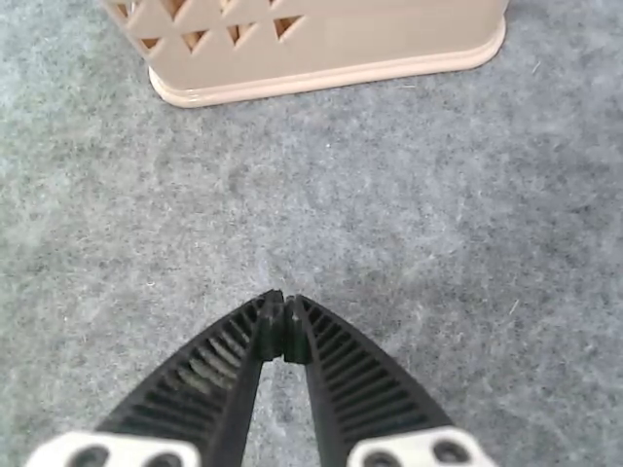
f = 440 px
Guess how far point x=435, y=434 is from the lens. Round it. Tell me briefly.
Roughly 7 cm from the viewpoint.
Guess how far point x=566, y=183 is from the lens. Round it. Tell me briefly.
Roughly 16 cm from the viewpoint.
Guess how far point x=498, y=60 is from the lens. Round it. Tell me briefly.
Roughly 18 cm from the viewpoint.
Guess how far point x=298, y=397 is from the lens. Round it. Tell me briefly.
Roughly 15 cm from the viewpoint.
